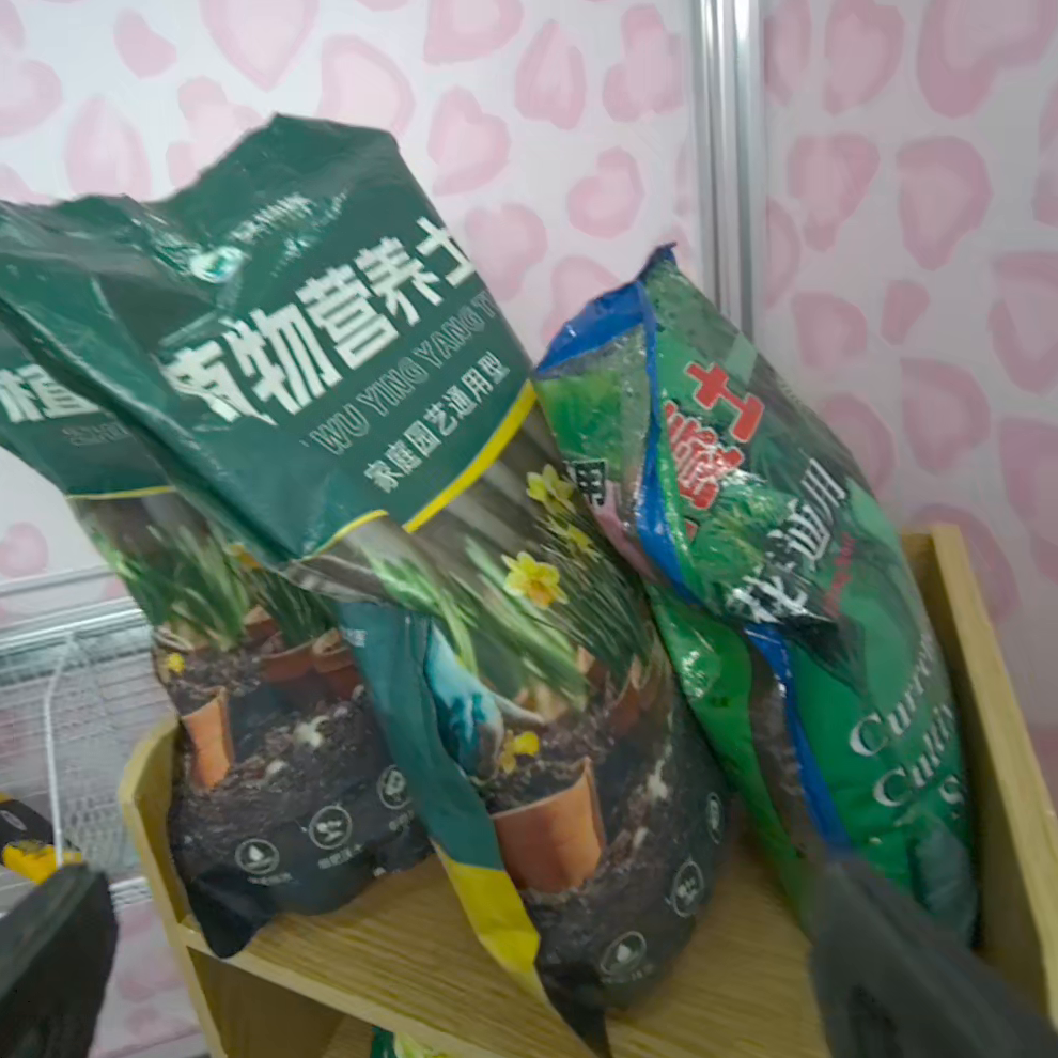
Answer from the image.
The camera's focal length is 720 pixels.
[request] To grasp the yellow-green fertilizer bag at column 725, row 486, what opening width is needed (mm)?
[reply] 88
